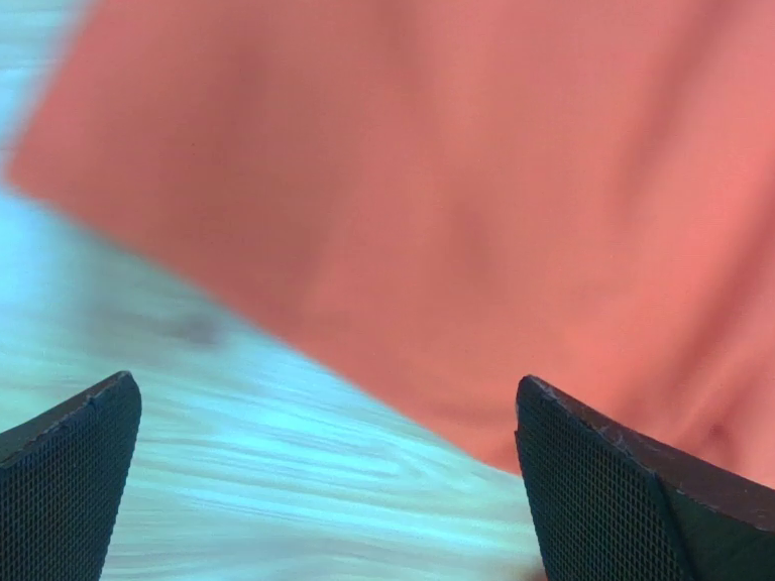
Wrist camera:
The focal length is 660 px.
Q1. How far in front of the tool tip does the orange cloth at 568,159 sit along the gripper's axis, ignoring sideways offset, in inches?
A1. 4.5

Q2. Is the gripper to the left of the orange cloth at 568,159 in the image?
A2. Yes.

